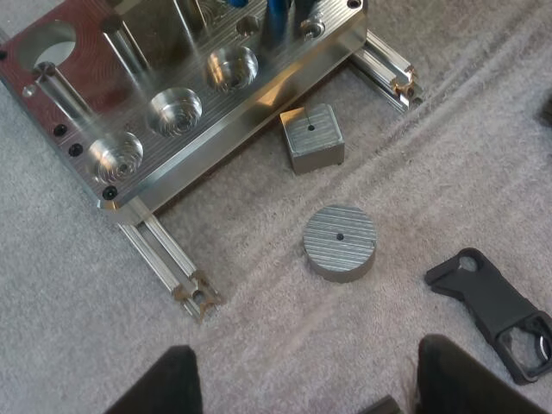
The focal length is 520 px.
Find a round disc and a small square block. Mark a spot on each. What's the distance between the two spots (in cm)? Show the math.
Round disc: pixel (341, 244), depth ~ 35.4 cm
Small square block: pixel (312, 139), depth ~ 38.7 cm
Gap across the image ~ 7.8 cm
Depth gap = 38.7 - 35.4 = 3.3 cm
Total distance = sqrt(gap across the image**2 + depth gap**2) = sqrt(7.8**2 + 3.3**2) = 8.5 cm
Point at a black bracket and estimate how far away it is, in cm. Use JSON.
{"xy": [492, 297], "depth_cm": 34.3}
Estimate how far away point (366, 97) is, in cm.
42.8
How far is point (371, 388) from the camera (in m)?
0.344
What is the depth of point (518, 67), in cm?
42.0
